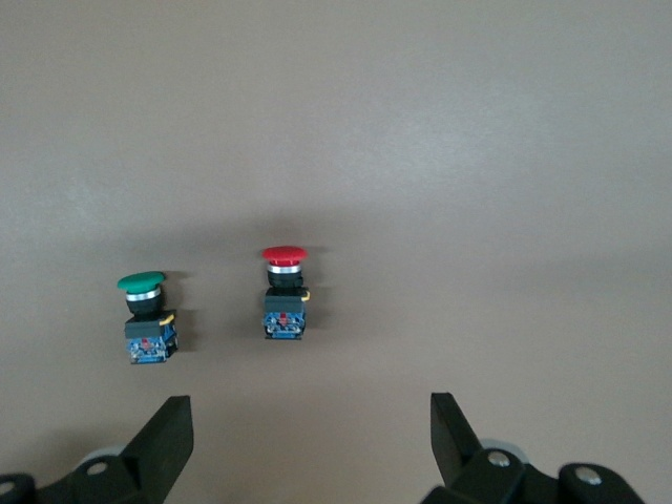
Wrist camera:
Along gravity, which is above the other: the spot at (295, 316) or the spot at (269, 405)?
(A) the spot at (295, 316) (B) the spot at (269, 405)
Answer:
A
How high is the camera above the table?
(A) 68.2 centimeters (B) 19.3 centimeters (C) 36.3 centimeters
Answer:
C
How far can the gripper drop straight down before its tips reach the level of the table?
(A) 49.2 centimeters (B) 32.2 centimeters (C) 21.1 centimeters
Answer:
C
